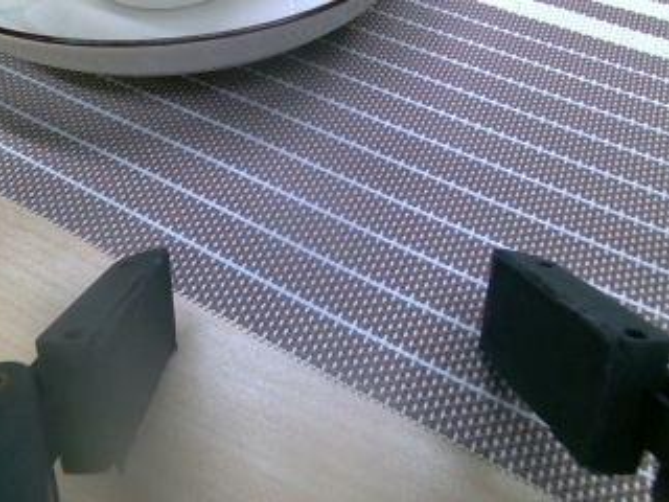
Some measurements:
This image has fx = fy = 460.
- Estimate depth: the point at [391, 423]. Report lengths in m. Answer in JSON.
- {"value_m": 0.098}
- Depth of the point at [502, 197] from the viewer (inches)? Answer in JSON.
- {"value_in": 5.2}
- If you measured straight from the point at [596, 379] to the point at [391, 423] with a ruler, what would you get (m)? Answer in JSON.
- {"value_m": 0.044}
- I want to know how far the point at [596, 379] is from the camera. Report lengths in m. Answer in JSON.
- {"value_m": 0.067}
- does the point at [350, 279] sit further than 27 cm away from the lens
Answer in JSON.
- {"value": false}
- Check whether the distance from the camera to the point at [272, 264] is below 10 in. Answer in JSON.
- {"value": true}
